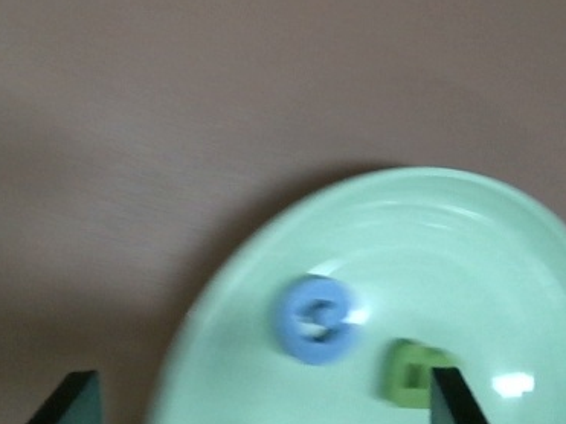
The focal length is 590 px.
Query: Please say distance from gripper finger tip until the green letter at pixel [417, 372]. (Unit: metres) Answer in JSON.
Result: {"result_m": 0.085}
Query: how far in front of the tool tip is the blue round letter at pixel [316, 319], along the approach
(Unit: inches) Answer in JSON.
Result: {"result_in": 1.8}
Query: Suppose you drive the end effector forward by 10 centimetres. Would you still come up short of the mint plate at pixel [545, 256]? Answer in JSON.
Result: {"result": false}
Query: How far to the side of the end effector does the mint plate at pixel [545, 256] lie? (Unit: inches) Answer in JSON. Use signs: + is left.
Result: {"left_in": -4.3}
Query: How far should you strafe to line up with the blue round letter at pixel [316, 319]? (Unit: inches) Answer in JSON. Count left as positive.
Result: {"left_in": -0.6}
